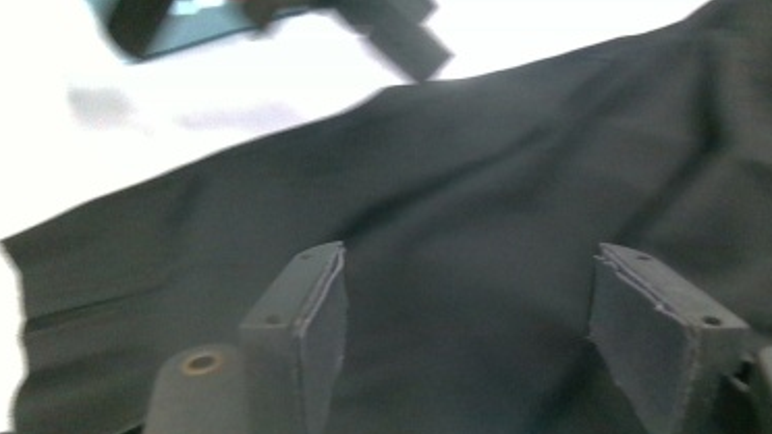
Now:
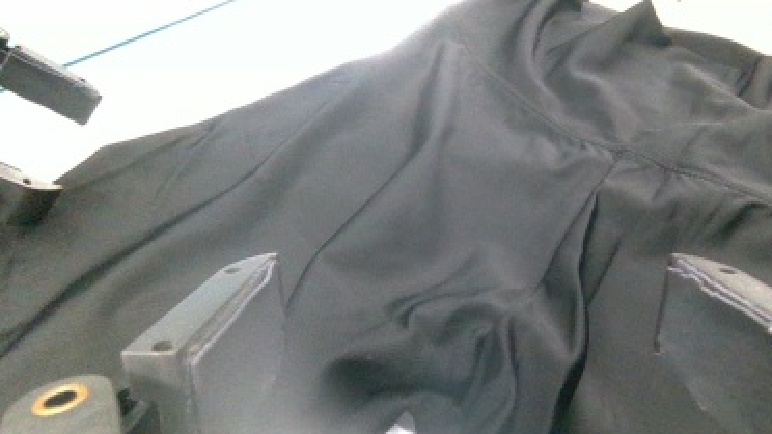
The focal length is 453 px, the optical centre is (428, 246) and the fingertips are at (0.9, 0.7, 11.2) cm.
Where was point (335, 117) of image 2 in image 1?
[609, 97]
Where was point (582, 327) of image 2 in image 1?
out of view
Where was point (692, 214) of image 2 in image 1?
out of view
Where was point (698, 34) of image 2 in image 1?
out of view
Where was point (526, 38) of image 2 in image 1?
out of view
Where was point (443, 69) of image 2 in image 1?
[724, 63]
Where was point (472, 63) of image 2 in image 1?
[756, 61]
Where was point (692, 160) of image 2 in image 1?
out of view
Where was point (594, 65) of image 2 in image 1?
out of view
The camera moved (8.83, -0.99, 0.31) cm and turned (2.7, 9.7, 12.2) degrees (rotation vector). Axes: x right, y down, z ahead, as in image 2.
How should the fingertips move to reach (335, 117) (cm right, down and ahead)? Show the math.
In image 1: (609, 97)
Lens distortion: small
Without the rotation = (609, 97) rotated by (-2.7, -9.7, -12.2) degrees = (493, 101)
Parallax in x = 493 − 335 = 158 px
Pixels from centre = 493 − 428 = 65 px
Depth = (focal length × move right − pixels from centre × move ahead) / parallax = (453 × 8.83 − 65 × 0.31) / 158 = (3999.99 − 20.15) / 158 = 3979.84 / 158 = 25.2 cm
Right of the camera = (x − centre x) × depth / focal length = (335 − 428) × 25.2 / 453 = -5.2 cm
Down from the camera = (y − centre y) × depth / focal length = (117 − 246) × 25.2 / 453 = -7.2 cm
Offset = (right, down, depth) − fingertips = (-5.2, -7.2, 25.2) − (0.9, 0.7, 11.2) = (-6.1, -7.9, 14.0) cm
Between the fingers? no
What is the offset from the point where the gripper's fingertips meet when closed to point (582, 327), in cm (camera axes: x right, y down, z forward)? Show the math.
In image 1: out of view, so can't triangulate
Depth by eye ≈ 16.5 cm
Right of the camera = (x − centre x) × depth / focal length = (582 − 428) × 16.5 / 453 = 5.6 cm
Down from the camera = (y − centre y) × depth / focal length = (327 − 246) × 16.5 / 453 = 3.0 cm
Offset = (right, down, depth) − fingertips = (5.6, 3.0, 16.5) − (0.9, 0.7, 11.2) = (4.7, 2.3, 5.3) cm
Between the fingers? no
